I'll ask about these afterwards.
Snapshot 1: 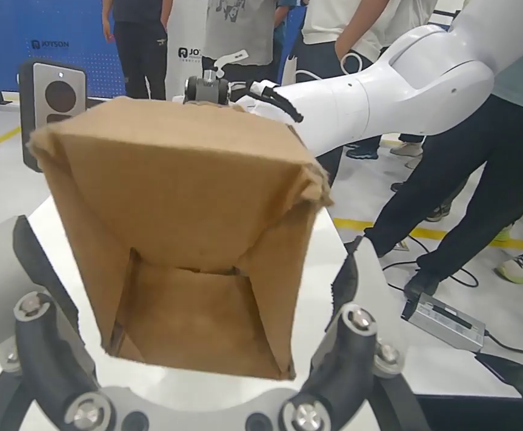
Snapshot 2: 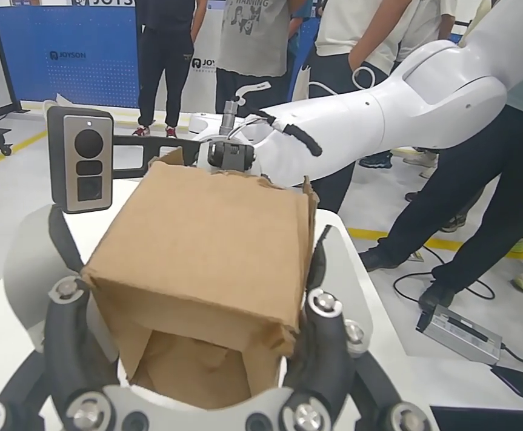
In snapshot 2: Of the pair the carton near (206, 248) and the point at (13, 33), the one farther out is the point at (13, 33).
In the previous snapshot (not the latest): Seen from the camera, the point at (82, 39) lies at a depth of 2.4 meters.
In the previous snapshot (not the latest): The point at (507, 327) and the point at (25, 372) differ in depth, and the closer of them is the point at (25, 372).
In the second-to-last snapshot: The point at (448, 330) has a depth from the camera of 1.2 meters.
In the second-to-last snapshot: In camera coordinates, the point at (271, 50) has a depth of 1.4 meters.
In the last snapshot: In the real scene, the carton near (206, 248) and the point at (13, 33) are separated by 3.7 meters, point to point.
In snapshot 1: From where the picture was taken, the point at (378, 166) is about 2.6 meters away.
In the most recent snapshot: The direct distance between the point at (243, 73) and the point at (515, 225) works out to 1.2 meters.
